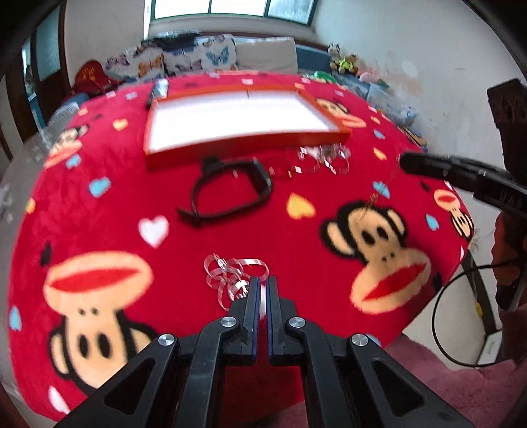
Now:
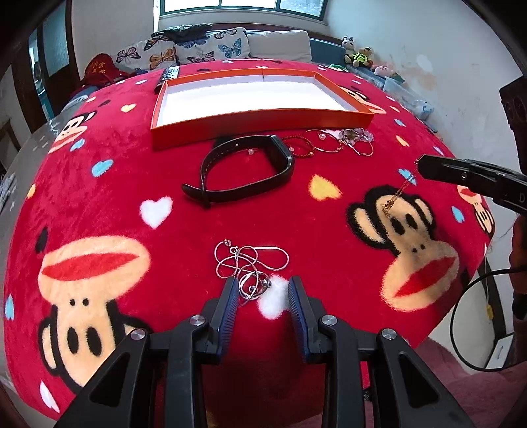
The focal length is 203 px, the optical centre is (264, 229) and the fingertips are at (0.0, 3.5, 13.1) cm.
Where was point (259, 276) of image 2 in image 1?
[244, 286]
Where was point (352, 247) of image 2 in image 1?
[324, 258]
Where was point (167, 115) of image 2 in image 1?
[158, 136]
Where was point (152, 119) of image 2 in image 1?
[145, 140]
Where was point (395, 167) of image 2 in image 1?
[369, 181]
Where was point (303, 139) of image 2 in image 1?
[283, 159]
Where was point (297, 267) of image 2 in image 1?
[276, 278]
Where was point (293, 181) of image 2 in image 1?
[273, 200]
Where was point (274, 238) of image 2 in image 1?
[257, 252]
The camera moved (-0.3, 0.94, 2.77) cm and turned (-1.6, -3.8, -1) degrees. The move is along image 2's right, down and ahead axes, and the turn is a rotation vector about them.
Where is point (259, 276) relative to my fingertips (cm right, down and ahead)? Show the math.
Same point in image 1: (244, 286)
Lens distortion: small
Without the rotation = (244, 286) rotated by (1.6, 3.8, 1) degrees = (257, 279)
Shift in y = 279 − 276 = 3 px, too small to triangulate
Depth by eye ≈ 13.1 cm
Right of the camera = (x − centre x) × depth / focal length = (259 − 264) × 13.1 / 203 = -0.3 cm
Down from the camera = (y − centre y) × depth / focal length = (276 − 229) × 13.1 / 203 = 3.0 cm
From the fingertips = (right, down, depth) − fingertips = (-0.3, 3.0, 13.1) − (0.0, 3.5, 13.1) = (-0.3, -0.5, 0.0) cm
Would the fingertips close on that exact spot? yes
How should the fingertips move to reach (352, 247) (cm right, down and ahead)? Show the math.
Same point in image 1: (324, 258)
Lens distortion: too large to triangulate
Depth by eye ≈ 15.1 cm
Right of the camera ≈ 7.0 cm
Down from the camera ≈ 1.4 cm
From the fingertips = (right, down, depth) − fingertips = (7.0, 1.4, 15.1) − (0.0, 3.5, 13.1) = (7.0, -2.1, 2.0) cm
Would the fingertips close on that exact spot? no
